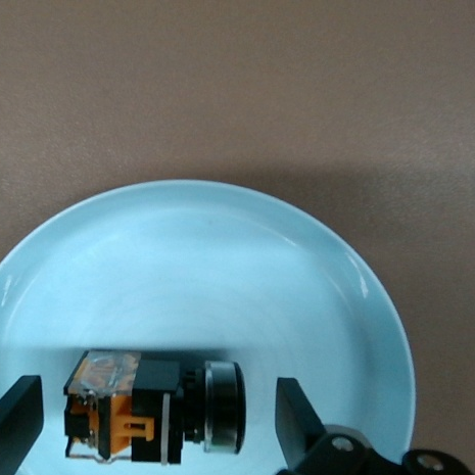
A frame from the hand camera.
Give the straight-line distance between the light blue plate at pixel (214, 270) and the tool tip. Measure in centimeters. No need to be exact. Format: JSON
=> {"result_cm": 6}
